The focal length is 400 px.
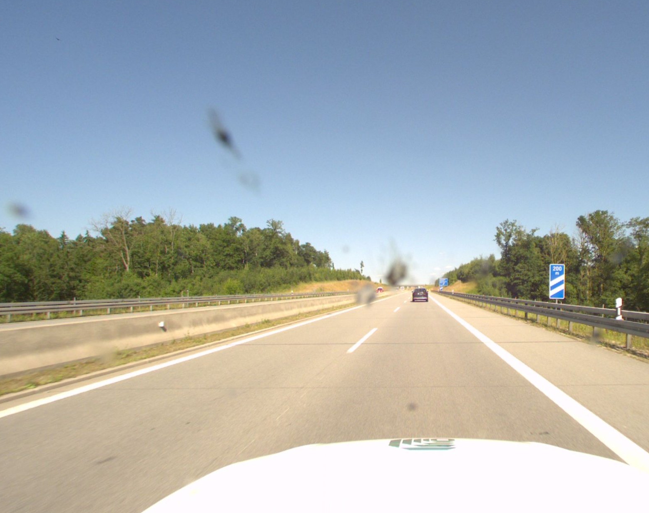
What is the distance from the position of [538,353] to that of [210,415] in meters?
6.79

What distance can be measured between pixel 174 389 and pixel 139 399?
1.84 ft

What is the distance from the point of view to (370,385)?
634 centimetres

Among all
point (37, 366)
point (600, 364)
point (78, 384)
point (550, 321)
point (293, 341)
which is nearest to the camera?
point (600, 364)

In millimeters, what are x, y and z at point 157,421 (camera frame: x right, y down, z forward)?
(-1889, 1946, 5241)

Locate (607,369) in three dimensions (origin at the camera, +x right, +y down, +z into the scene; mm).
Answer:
(5094, 2001, 6245)

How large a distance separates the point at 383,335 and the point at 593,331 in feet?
21.6

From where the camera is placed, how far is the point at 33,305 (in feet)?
78.9

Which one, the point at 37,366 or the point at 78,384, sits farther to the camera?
the point at 37,366

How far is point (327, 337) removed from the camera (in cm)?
1330

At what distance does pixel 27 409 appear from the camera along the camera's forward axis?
6344 millimetres

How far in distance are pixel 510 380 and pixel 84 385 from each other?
7145mm

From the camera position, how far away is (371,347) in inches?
407

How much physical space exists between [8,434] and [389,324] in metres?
13.3

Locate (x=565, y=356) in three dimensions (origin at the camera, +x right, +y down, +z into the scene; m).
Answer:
(5.19, 2.12, 7.67)

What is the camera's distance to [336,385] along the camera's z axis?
254 inches

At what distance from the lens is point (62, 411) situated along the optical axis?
19.6 ft

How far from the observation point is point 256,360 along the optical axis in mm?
9213

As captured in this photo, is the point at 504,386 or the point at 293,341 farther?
the point at 293,341

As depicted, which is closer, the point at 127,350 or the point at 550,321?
the point at 127,350

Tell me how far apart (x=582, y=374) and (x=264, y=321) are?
14557mm

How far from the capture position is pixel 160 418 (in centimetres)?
537

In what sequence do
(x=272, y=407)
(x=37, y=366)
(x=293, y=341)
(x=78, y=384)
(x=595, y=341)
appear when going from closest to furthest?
(x=272, y=407), (x=78, y=384), (x=37, y=366), (x=595, y=341), (x=293, y=341)
